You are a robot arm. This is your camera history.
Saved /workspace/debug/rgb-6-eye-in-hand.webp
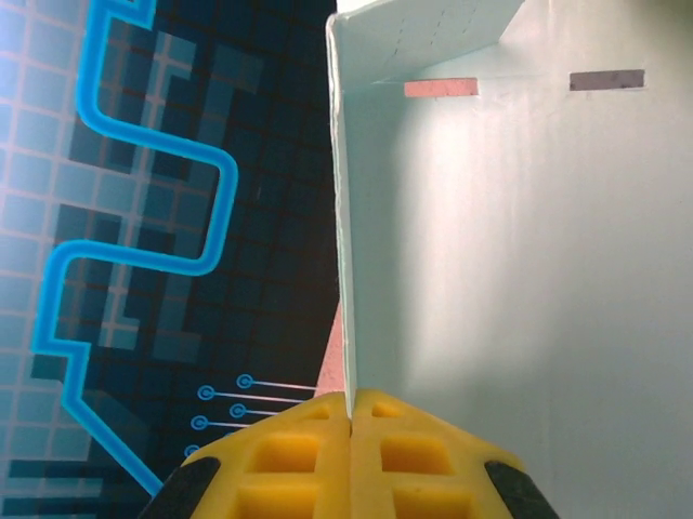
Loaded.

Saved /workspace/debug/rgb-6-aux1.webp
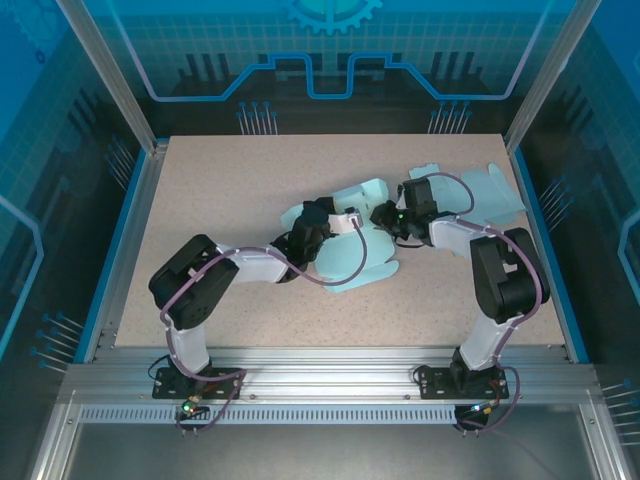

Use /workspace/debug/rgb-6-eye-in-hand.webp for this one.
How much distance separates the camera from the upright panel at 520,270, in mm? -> 125 mm
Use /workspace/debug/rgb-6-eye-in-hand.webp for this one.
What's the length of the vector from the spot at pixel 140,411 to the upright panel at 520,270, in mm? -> 453 mm
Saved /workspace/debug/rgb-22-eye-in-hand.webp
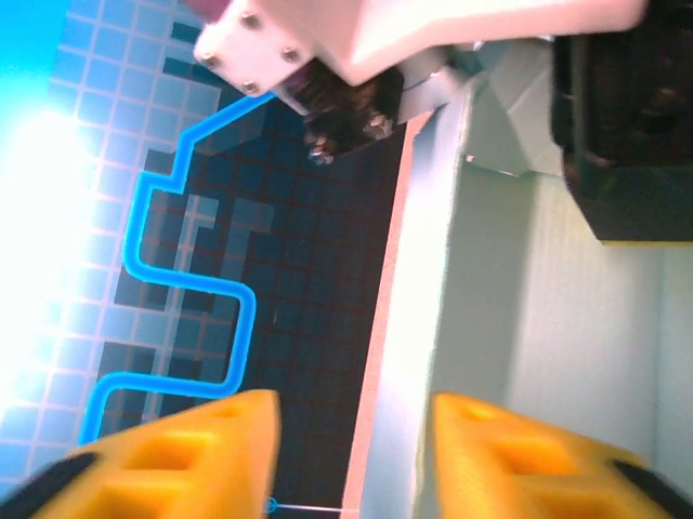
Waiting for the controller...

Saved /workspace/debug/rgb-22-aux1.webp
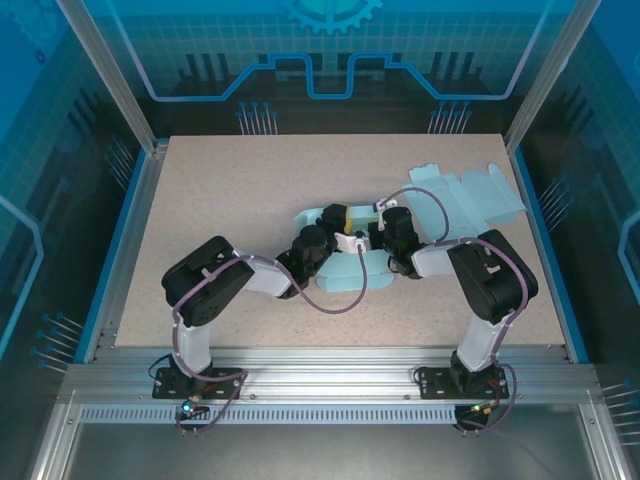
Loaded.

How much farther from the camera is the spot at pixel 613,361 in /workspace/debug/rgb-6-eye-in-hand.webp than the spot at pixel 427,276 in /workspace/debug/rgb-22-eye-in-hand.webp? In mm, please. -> 43 mm
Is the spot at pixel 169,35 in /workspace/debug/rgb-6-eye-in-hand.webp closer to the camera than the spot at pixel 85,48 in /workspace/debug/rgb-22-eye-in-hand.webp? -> Yes
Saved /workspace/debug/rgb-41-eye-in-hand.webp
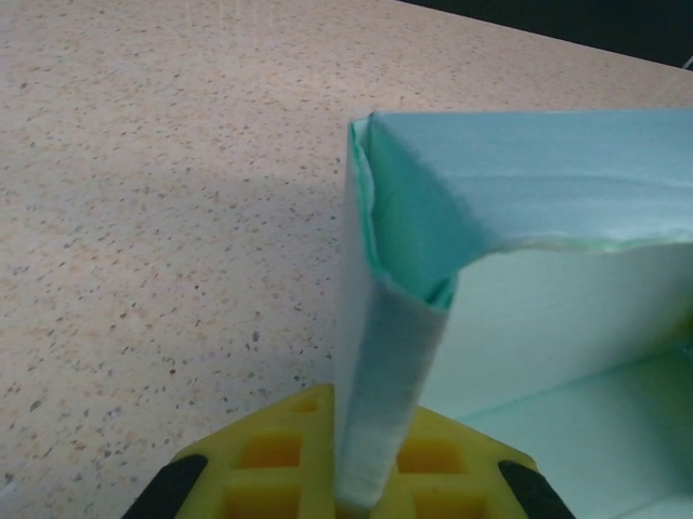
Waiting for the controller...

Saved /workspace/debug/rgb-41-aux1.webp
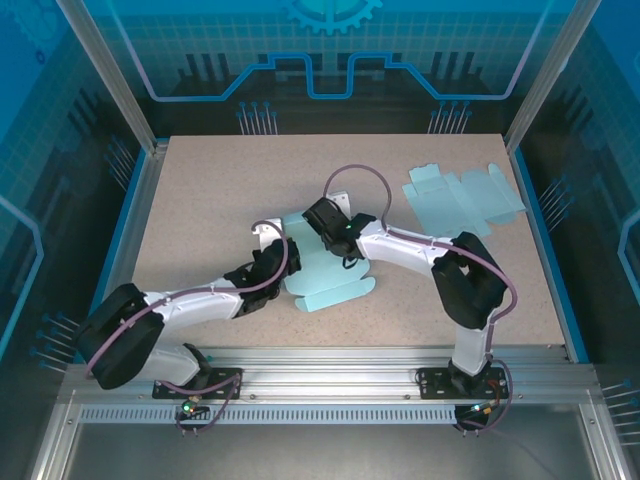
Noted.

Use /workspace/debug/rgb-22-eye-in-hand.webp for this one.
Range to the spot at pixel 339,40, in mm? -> 82 mm
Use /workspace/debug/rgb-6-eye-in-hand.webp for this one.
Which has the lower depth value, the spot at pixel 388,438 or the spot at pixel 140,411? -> The spot at pixel 388,438
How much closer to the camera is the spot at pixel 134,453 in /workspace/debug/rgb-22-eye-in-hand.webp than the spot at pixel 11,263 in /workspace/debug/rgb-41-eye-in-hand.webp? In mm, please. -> 142 mm
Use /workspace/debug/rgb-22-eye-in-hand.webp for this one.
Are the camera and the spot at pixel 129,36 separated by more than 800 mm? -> No
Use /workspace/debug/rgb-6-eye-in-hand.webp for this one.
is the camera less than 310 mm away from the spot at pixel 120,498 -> No
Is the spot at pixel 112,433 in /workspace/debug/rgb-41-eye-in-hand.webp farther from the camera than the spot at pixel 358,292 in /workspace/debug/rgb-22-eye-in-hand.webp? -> No
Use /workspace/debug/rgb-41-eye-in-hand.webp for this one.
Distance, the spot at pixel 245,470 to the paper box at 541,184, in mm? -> 57 mm
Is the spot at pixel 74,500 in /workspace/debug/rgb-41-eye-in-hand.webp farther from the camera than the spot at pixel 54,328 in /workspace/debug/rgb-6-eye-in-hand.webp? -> No
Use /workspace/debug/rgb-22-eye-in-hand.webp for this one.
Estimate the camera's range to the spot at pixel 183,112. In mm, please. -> 479 mm
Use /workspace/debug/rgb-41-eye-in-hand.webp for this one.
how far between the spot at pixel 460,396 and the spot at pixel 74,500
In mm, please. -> 161 mm
